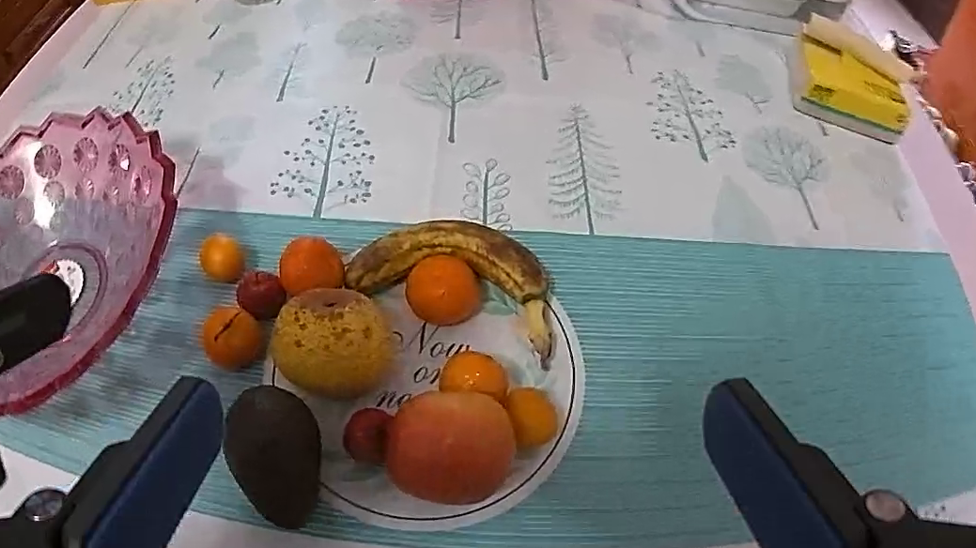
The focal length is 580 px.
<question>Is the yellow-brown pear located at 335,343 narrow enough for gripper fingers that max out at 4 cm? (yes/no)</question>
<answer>No</answer>
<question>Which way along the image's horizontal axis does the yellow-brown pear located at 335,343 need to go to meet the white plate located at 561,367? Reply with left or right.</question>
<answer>right</answer>
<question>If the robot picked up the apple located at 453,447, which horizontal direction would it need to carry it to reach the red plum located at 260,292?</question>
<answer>left</answer>
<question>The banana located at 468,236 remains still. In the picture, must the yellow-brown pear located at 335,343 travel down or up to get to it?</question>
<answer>up</answer>
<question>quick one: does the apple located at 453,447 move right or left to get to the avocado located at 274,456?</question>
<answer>left</answer>
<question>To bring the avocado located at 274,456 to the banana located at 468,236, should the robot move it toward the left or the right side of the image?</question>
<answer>right</answer>
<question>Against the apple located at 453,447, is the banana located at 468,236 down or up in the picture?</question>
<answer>up</answer>
